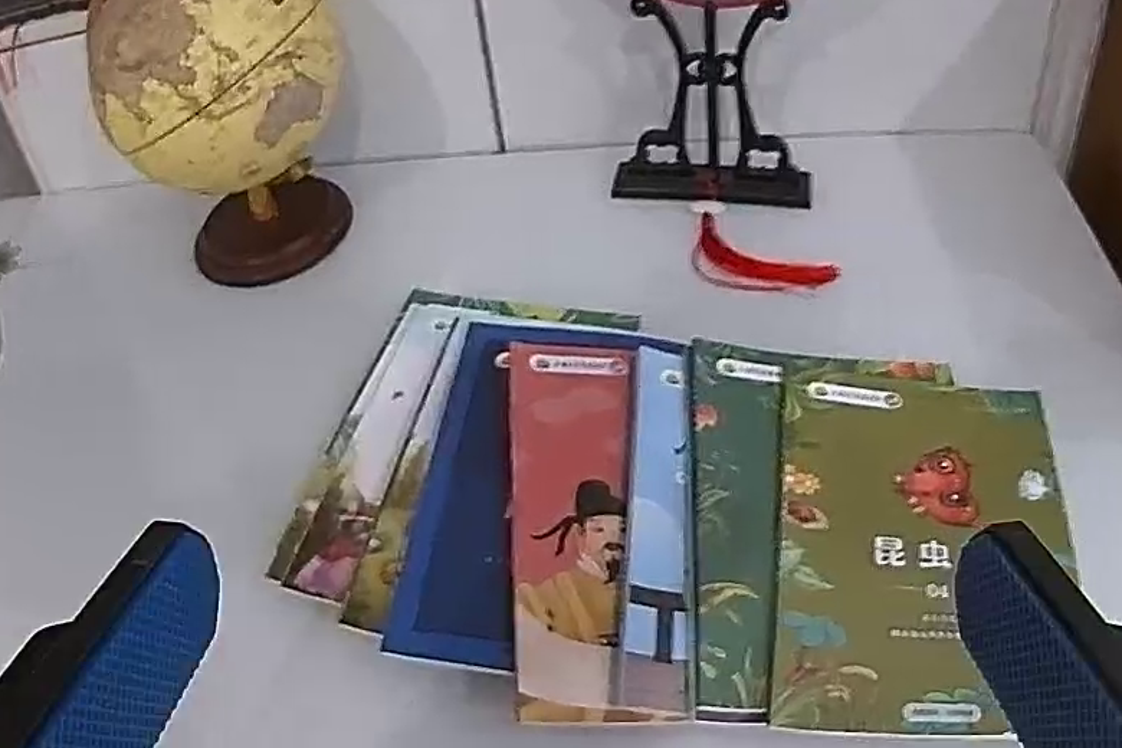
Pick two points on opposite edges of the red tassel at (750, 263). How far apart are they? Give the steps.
Actual span ≈ 8.9 cm
Opposite edges: (697, 239), (809, 290)
Span in pixels = √((809 − 697)² + (290 − 239)²) = 123 px
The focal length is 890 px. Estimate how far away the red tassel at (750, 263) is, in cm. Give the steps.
Depth = focal length × actual span ÷ span in pixels = 890 × 8.9 ÷ 123 = 64.4 cm
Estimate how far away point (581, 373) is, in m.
0.503
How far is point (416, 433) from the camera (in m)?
0.495
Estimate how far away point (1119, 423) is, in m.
0.479
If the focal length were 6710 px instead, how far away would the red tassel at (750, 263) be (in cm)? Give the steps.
Depth = focal length × actual span ÷ span in pixels = 6710 × 8.9 ÷ 123 = 485.5 cm
